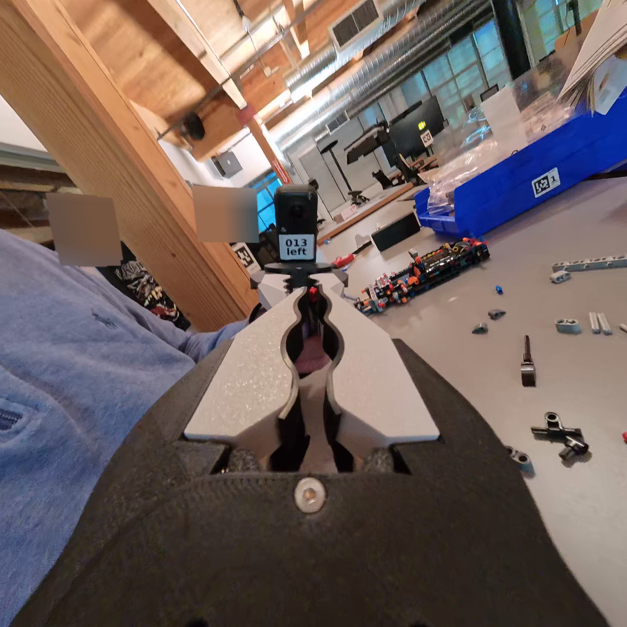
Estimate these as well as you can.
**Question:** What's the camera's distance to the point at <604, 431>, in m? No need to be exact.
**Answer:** around 0.16 m

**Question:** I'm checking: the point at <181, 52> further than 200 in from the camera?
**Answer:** no

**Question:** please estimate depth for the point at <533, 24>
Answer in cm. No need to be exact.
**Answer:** around 460 cm

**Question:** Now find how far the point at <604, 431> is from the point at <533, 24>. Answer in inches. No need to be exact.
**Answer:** around 303 in

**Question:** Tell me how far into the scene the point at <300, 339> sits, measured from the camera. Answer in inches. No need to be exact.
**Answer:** around 4 in

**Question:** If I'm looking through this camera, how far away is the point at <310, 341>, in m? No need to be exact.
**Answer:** around 0.28 m

